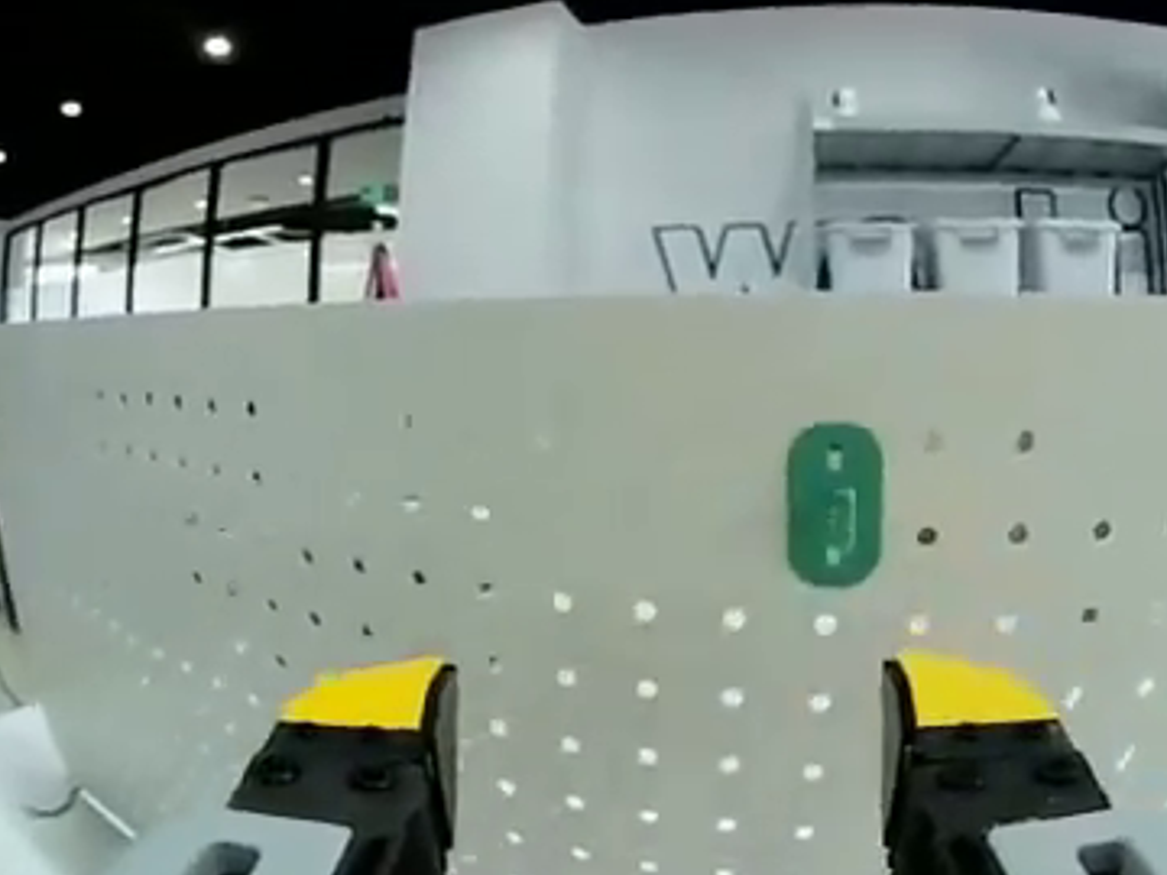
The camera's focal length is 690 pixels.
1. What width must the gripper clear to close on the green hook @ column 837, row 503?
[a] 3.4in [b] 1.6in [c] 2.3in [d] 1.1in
d
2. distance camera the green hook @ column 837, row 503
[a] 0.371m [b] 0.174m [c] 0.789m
b
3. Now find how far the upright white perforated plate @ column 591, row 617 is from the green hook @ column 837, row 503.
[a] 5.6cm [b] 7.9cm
b
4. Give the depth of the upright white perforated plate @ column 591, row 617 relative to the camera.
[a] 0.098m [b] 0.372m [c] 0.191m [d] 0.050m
c
